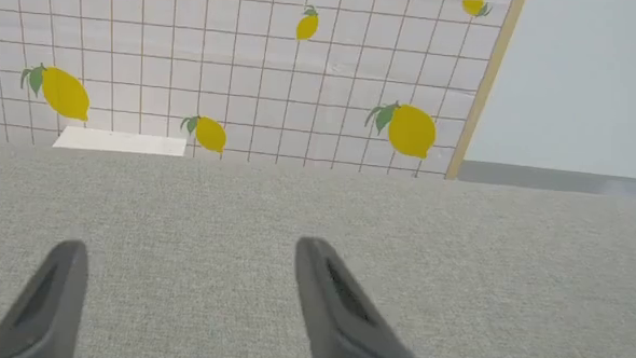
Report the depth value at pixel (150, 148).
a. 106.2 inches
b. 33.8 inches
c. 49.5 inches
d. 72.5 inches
b

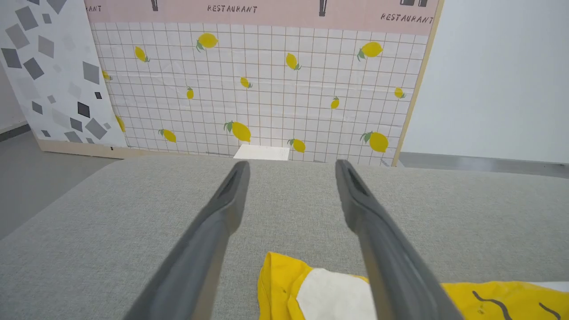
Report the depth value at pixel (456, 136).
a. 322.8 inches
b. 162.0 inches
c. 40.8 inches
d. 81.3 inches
c

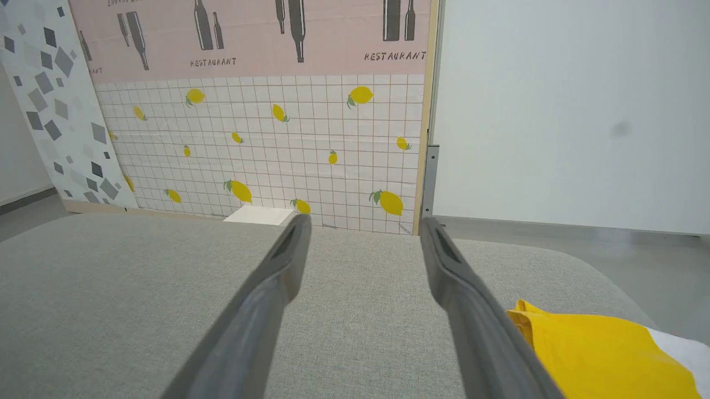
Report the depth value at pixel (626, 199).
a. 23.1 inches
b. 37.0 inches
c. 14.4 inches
b

